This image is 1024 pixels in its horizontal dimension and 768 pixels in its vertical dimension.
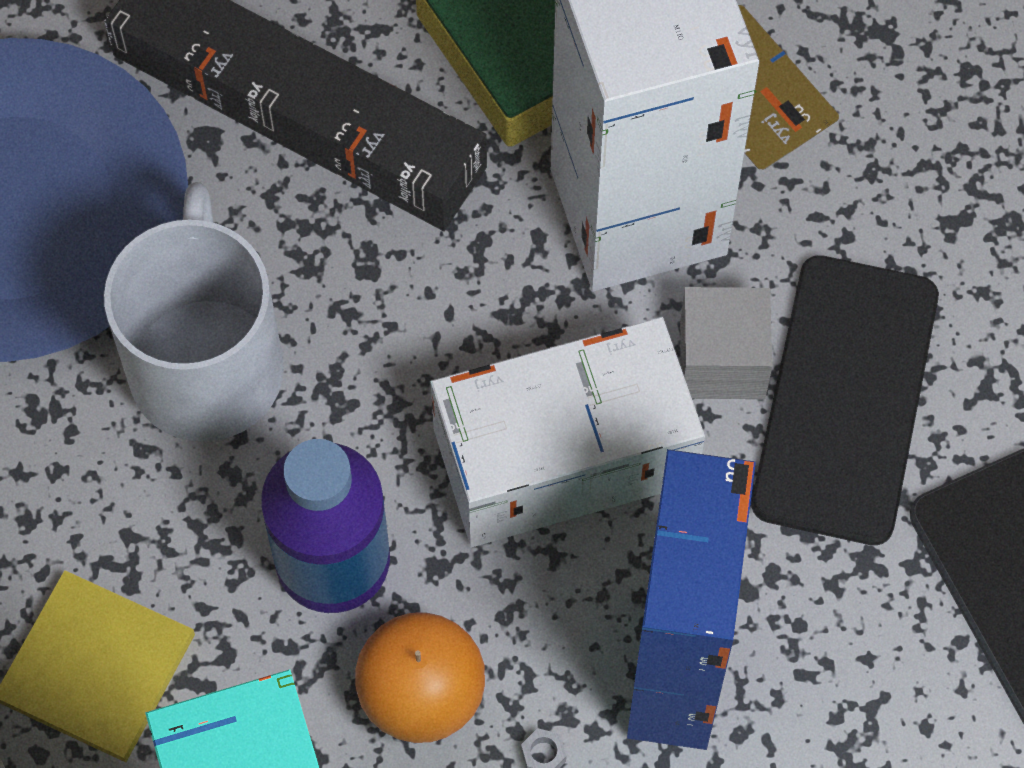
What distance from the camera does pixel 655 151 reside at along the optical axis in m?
1.305

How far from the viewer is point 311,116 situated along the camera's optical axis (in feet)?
4.681

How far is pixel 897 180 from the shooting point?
1.456 m

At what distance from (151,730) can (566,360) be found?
1.242ft

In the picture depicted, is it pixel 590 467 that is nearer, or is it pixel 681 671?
pixel 681 671

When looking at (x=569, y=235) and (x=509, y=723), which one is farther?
(x=569, y=235)

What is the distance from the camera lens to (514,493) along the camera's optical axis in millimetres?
1325

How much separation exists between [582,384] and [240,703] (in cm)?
35.4

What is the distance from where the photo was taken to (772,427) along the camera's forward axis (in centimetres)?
139.3

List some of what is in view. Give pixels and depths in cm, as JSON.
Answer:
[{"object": "box", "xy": [305, 100], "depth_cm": 143.1}]

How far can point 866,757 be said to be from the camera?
1336 mm

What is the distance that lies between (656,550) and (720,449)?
213 millimetres

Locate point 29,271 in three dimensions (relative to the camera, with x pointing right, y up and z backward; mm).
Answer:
(-247, 58, -1431)

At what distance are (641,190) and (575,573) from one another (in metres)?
0.191

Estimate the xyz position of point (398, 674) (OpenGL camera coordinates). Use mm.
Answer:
(-53, -134, -1295)

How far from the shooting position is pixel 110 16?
57.07 inches

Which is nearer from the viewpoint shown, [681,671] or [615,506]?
[681,671]

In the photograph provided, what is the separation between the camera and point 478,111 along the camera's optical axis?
4.829 feet
